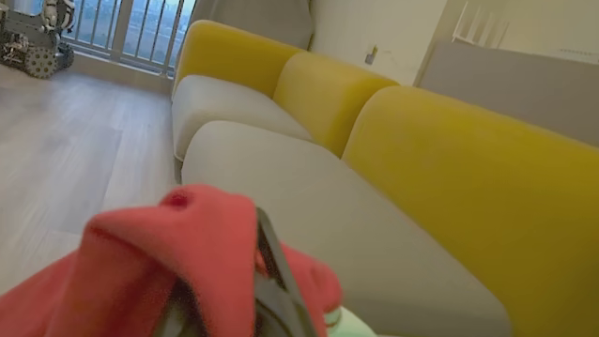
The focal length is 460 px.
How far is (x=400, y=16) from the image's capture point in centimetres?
243.9

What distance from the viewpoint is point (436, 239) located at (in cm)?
128.4

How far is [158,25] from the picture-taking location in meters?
3.814

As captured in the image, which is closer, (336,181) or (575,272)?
(575,272)

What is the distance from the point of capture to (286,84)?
2806 millimetres

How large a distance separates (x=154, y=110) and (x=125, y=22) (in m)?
1.160

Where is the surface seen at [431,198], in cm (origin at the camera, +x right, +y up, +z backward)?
(35.4, -8.2, -135.0)

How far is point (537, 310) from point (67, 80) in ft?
10.165

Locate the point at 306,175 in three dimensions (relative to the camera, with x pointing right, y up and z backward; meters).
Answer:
(0.017, -0.020, -1.355)

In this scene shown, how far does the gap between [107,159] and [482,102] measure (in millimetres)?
1509

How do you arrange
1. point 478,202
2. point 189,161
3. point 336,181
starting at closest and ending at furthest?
point 478,202 → point 336,181 → point 189,161

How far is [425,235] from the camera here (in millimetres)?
1198

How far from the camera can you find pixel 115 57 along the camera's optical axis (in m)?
3.784

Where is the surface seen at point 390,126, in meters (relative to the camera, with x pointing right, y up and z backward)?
(0.307, 0.145, -1.674)

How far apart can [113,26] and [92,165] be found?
92.11 inches

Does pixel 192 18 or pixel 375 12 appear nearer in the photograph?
pixel 375 12

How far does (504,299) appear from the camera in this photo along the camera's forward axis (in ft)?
3.380

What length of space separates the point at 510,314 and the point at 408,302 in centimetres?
26.3

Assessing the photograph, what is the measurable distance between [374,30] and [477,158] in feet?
5.347

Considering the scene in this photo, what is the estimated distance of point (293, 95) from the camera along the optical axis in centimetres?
264.2

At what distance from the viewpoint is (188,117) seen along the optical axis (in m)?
1.927

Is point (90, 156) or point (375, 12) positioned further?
point (375, 12)

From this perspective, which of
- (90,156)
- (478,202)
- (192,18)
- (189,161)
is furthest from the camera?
(192,18)
